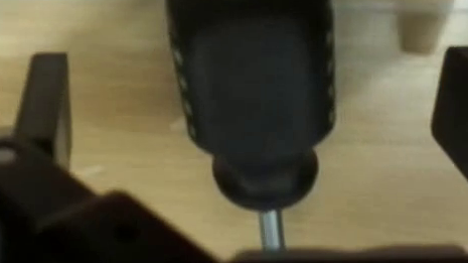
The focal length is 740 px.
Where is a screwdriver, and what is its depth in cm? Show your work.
Position in the image: (259, 70)
Edges: (177, 82), (334, 62)
Span in the image = √((334 - 177)² + (82 - 62)²) = 158 px
Actual span ≈ 3.1 cm
Depth = focal length × actual span / span in the image = 740 × 3.1 / 158 = 14.5 cm
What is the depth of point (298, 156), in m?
0.156
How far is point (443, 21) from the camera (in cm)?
16.1
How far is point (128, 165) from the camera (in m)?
0.190
